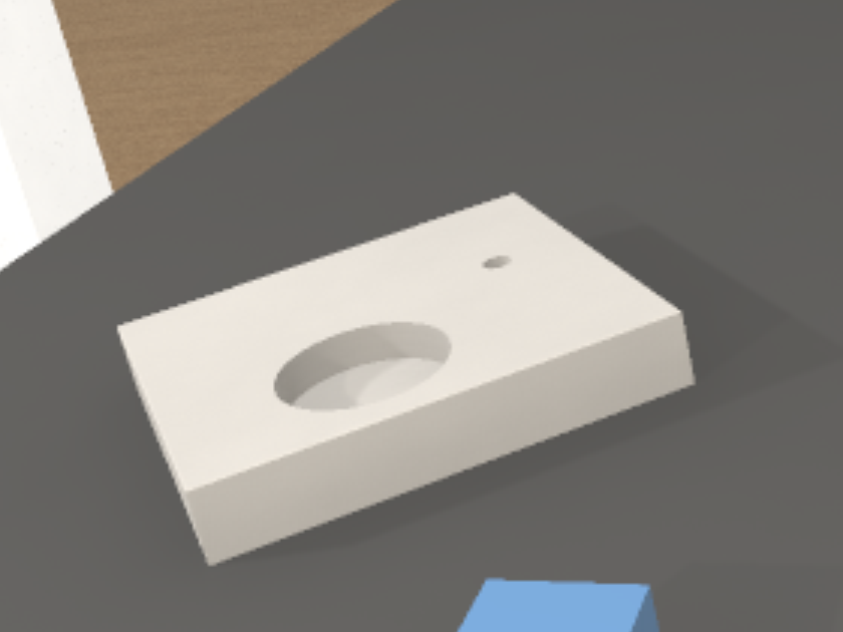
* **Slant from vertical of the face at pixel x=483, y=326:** 90°
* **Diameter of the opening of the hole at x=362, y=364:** 1.4 inches
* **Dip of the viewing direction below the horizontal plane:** 24°
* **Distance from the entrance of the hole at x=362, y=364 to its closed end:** 0.3 inches
